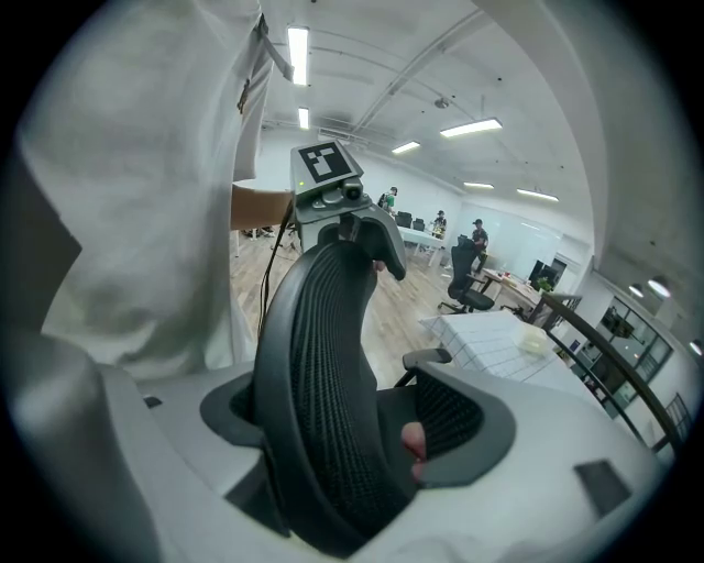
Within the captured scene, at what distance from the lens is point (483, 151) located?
325.7 cm

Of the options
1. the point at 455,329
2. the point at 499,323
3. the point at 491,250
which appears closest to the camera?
the point at 455,329

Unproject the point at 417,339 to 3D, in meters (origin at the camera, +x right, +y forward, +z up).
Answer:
(0.720, 1.710, -0.681)

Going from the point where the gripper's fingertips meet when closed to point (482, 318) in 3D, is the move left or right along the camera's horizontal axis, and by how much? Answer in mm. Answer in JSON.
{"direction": "right", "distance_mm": 791}

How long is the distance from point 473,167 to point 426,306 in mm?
5905

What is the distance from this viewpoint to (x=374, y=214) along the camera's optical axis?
0.21m

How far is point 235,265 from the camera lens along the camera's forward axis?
2.24 metres

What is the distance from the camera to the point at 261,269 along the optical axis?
230.6 cm

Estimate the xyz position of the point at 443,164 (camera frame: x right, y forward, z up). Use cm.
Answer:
(337.2, 496.4, 420.2)

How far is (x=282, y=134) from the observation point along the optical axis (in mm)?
3849

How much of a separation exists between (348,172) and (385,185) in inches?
230.36

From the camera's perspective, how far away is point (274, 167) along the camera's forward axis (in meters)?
4.24

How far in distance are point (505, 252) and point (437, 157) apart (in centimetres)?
407.7

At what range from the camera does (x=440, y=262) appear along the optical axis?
478.7cm

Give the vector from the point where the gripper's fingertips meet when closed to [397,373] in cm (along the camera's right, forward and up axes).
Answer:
(39.7, 118.8, -77.4)

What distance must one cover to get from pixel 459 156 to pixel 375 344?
631.3 cm

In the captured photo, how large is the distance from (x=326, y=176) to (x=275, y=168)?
5.69 metres

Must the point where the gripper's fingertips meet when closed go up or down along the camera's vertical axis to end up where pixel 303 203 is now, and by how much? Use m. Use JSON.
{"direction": "up", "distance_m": 0.148}

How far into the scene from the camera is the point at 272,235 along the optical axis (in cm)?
369.2

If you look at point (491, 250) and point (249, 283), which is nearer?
point (249, 283)

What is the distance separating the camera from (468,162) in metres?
4.33

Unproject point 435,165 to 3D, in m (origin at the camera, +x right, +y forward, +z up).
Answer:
(2.987, 4.965, 4.078)

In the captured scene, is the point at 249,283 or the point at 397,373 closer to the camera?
the point at 397,373

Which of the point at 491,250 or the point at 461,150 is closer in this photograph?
the point at 461,150

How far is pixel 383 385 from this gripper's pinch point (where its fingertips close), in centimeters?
136.6

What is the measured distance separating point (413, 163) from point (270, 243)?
5251 mm

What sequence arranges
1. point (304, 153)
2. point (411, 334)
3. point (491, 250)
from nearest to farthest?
point (304, 153)
point (411, 334)
point (491, 250)
